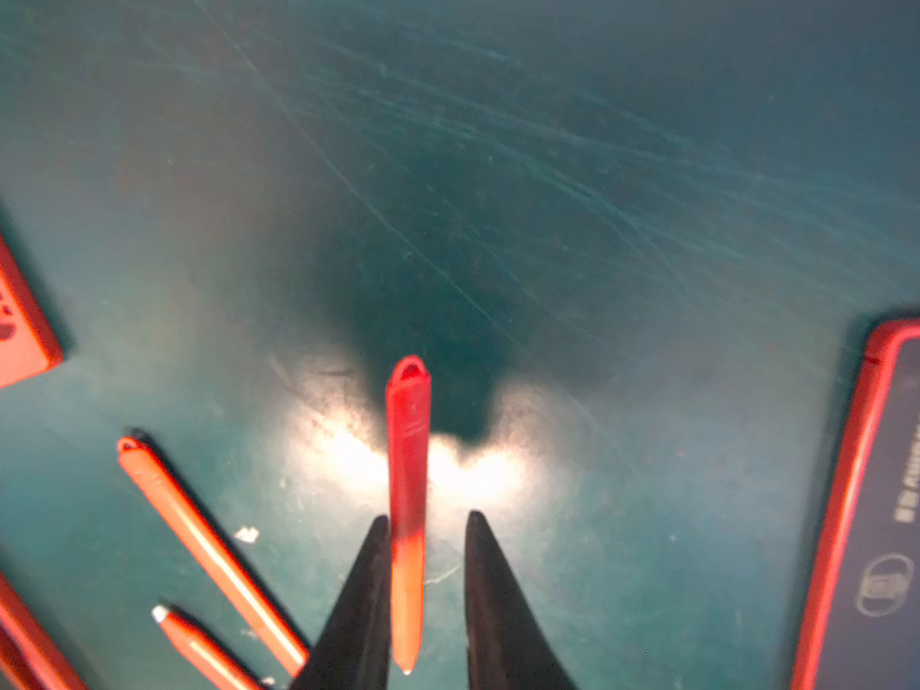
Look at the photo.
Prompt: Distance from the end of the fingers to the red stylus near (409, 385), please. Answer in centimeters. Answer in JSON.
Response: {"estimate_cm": 3.6}

